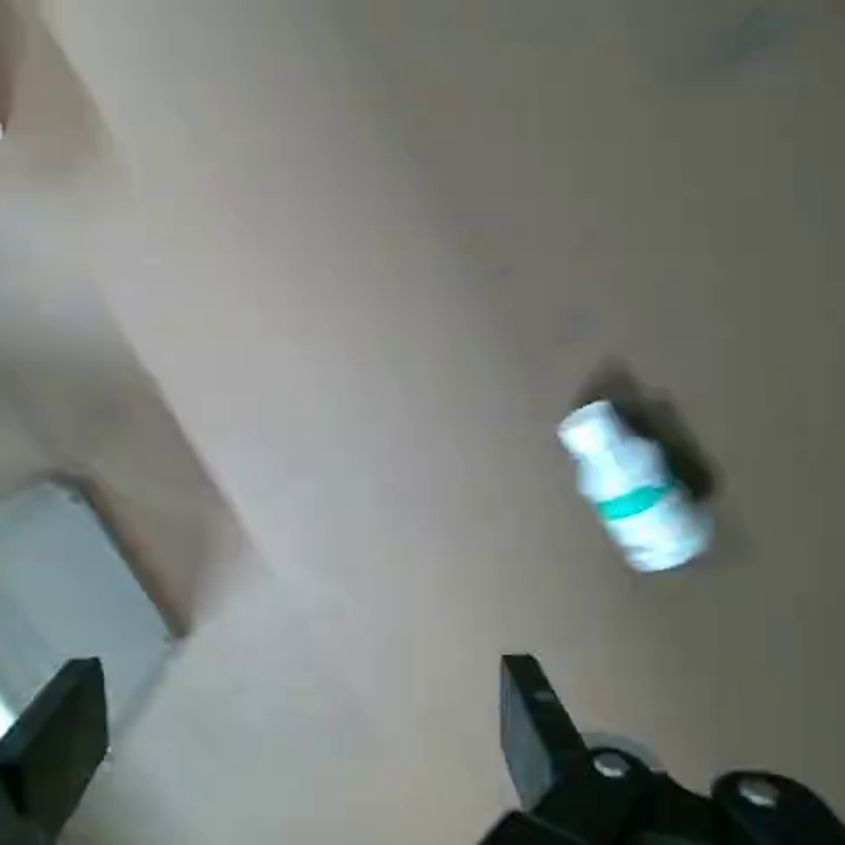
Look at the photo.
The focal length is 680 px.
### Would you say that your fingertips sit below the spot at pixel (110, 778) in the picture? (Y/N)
N

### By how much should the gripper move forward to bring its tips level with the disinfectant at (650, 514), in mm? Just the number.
227

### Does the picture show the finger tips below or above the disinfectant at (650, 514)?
below

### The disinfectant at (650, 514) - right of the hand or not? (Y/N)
Y

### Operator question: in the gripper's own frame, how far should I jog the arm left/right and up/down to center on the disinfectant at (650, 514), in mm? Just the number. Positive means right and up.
180, -22

